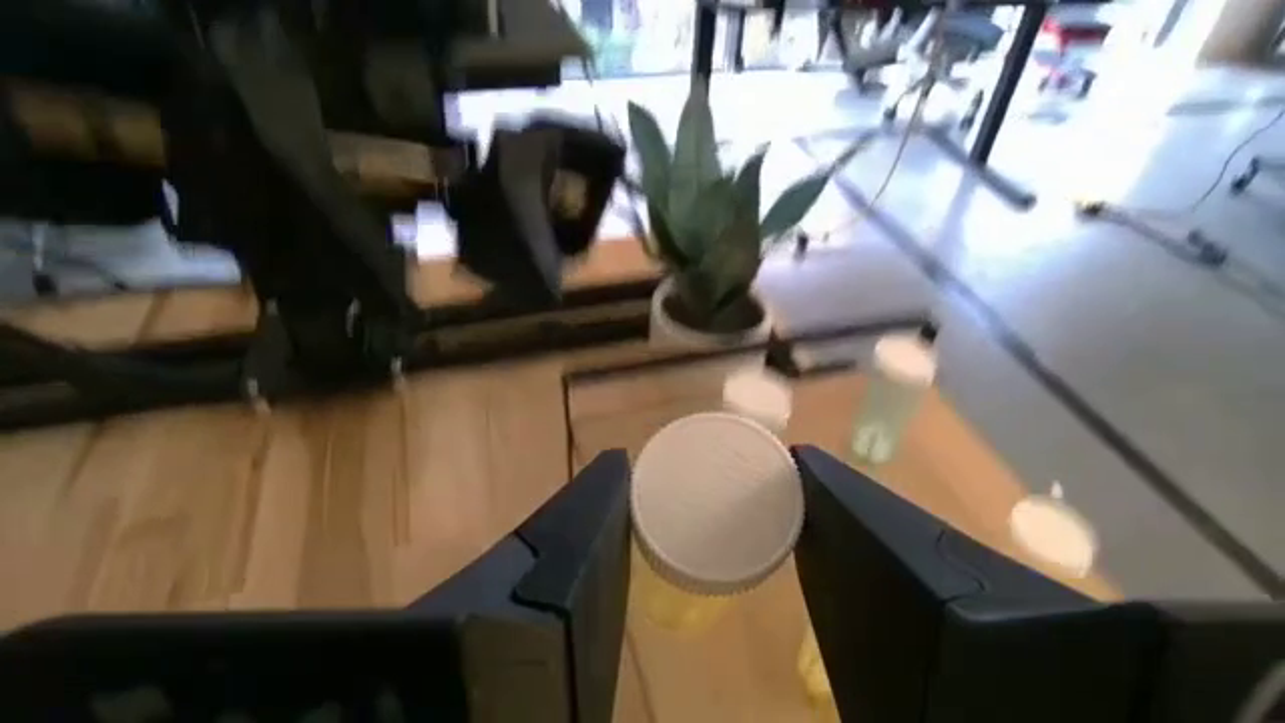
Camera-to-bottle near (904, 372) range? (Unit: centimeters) 27
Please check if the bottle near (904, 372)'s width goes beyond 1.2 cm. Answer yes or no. yes
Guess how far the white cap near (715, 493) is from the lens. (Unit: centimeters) 10
